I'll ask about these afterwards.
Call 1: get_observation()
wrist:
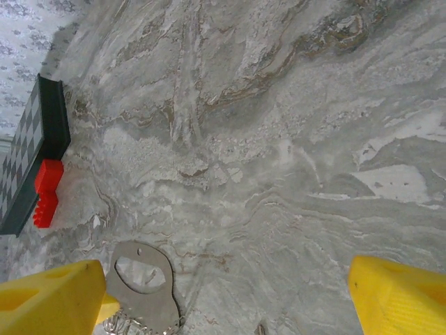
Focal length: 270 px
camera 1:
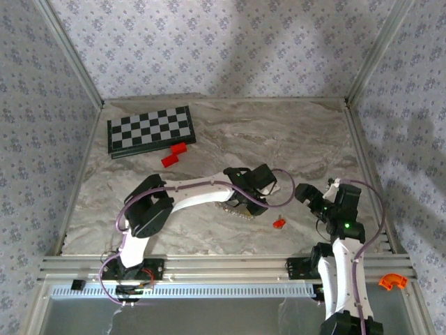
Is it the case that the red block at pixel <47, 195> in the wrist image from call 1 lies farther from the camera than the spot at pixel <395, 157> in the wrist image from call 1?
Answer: yes
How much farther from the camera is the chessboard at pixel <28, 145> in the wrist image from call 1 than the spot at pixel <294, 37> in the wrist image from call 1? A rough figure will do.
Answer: 33 centimetres
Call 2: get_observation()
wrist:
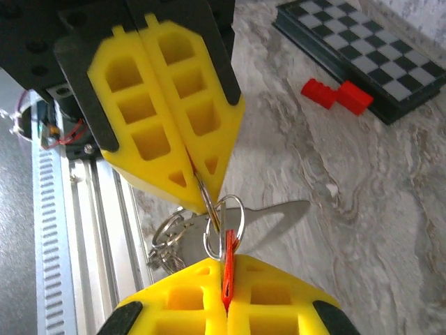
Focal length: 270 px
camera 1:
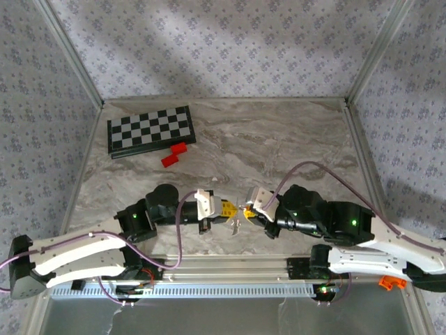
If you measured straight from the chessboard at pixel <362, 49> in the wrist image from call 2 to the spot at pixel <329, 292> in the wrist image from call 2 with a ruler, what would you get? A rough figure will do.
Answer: 48 centimetres
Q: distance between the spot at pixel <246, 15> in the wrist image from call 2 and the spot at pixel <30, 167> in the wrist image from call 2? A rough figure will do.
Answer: 56 centimetres
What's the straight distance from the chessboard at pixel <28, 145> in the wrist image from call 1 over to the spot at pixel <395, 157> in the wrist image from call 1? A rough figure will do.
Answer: 61 centimetres
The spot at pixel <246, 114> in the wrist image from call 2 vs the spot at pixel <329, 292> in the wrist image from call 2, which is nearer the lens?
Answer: the spot at pixel <329, 292> in the wrist image from call 2
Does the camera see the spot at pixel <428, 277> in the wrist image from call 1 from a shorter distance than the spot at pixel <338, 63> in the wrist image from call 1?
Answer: yes
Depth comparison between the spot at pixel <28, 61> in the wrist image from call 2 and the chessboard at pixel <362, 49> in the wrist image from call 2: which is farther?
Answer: the chessboard at pixel <362, 49> in the wrist image from call 2
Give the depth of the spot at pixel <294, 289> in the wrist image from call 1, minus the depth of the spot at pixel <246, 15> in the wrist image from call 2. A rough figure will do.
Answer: -48 centimetres
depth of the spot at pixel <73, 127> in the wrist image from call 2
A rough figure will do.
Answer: 43 centimetres
